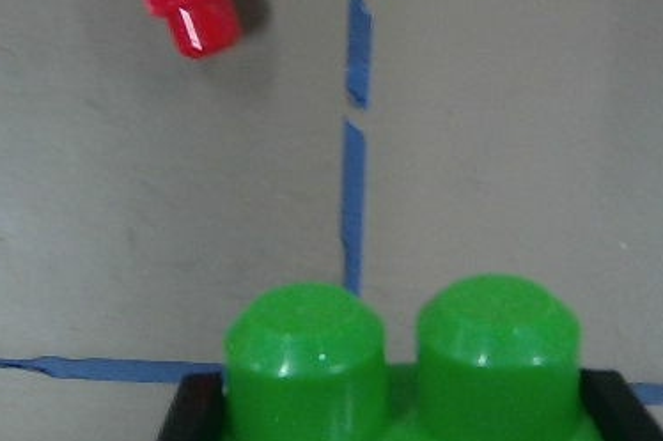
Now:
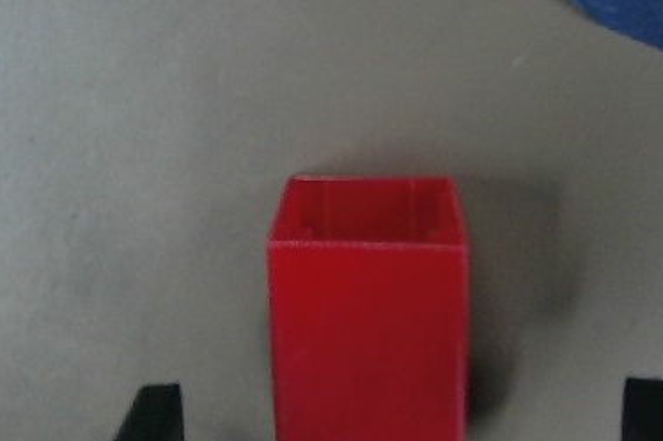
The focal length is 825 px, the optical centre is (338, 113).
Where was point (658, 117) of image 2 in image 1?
out of view
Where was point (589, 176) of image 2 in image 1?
out of view
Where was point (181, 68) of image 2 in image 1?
out of view
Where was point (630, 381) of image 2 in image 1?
on the gripper
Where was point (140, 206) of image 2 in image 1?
out of view
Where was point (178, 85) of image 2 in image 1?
out of view
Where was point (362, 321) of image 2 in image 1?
out of view
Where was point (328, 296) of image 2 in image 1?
out of view
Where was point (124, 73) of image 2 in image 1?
out of view
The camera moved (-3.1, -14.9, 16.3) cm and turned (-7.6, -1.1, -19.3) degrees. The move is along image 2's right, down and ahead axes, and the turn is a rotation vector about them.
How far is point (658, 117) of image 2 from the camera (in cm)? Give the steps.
In image 1: out of view, so can't triangulate
Depth ≈ 14.9 cm
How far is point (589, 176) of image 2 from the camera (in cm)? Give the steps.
In image 1: out of view, so can't triangulate
Depth ≈ 15.3 cm
